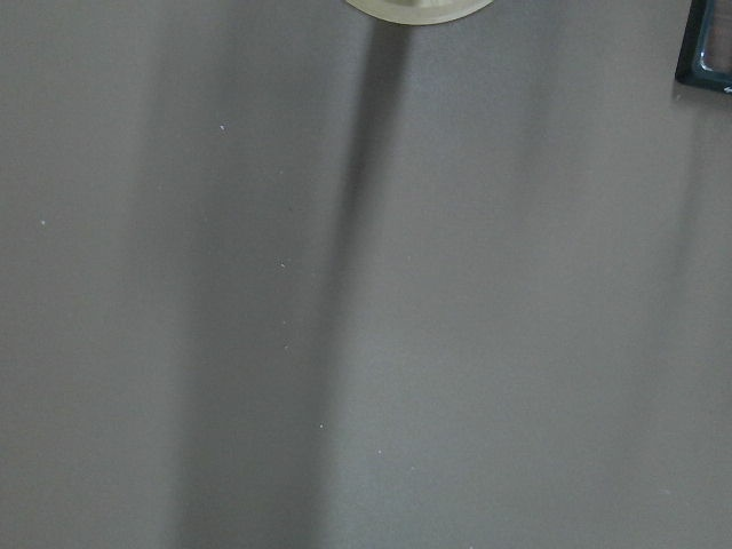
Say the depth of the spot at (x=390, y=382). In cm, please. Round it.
33 centimetres
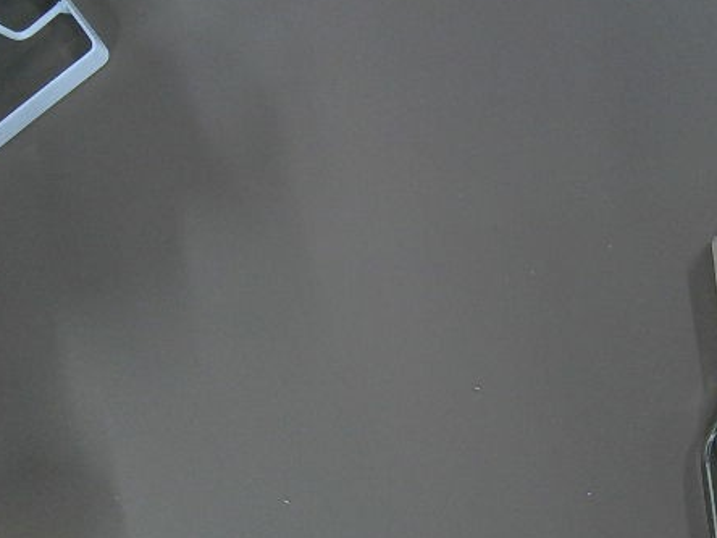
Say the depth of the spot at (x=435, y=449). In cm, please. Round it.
33 centimetres
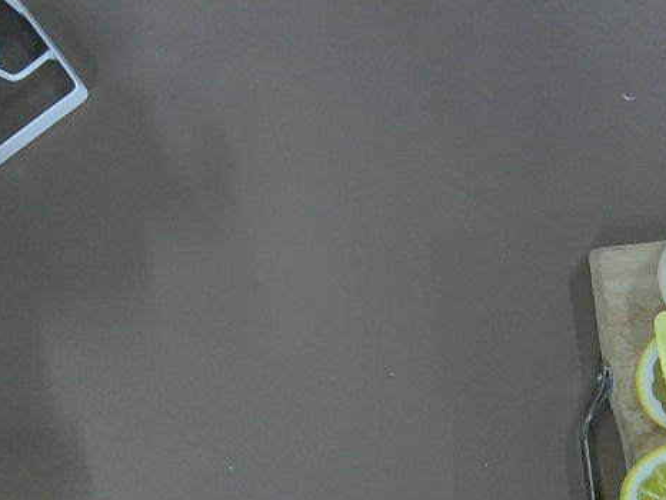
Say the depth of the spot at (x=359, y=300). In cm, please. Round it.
36 centimetres
